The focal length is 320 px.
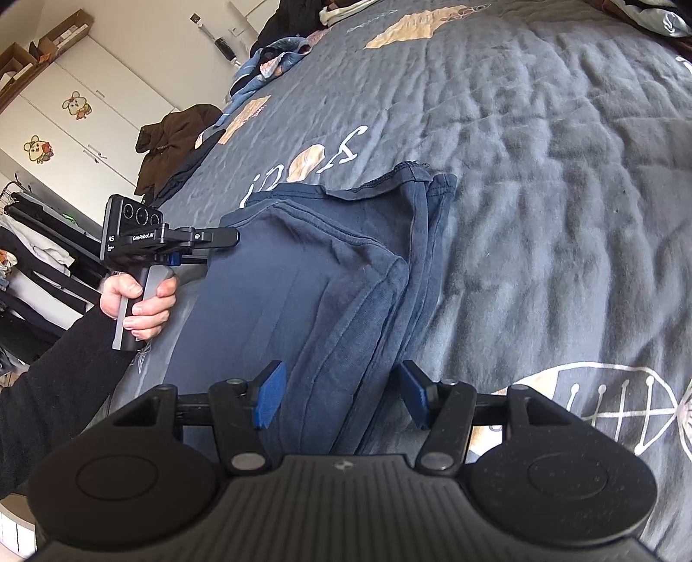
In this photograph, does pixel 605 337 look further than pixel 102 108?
No

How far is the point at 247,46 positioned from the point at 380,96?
73.26 inches

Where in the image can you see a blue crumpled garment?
(277, 56)

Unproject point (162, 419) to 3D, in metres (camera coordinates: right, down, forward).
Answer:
(-0.046, 0.033, 0.069)

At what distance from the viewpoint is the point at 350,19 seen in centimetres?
82.0

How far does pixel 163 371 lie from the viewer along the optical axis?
1.106ft

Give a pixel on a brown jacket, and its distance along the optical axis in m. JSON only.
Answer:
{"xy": [172, 143], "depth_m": 1.087}

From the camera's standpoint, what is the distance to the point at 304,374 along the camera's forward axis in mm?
166

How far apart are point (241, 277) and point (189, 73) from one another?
240.9 cm

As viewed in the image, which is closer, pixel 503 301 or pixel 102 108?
pixel 503 301

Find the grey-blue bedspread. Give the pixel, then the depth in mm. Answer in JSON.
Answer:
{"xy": [540, 172], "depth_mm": 165}

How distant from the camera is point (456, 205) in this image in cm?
19.9

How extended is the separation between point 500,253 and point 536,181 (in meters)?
0.058

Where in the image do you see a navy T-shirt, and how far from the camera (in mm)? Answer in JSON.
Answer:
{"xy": [302, 268], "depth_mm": 242}

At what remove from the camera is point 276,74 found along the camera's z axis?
2.730 feet

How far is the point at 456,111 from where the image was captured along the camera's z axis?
24.6cm

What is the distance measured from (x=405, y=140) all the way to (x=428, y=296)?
6.71 inches

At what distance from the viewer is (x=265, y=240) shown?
0.904 ft

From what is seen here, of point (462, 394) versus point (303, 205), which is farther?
point (303, 205)

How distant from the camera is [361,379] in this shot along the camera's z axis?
0.158 meters

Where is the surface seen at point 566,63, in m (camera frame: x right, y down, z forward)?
(0.208, -0.211, 0.184)

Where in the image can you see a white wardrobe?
(73,113)
